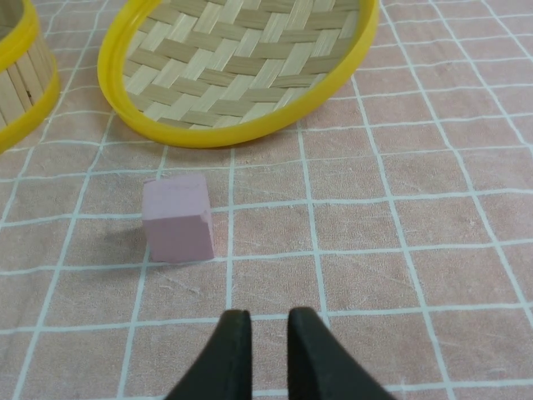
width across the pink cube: 3.5 centimeters
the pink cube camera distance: 27.2 centimeters
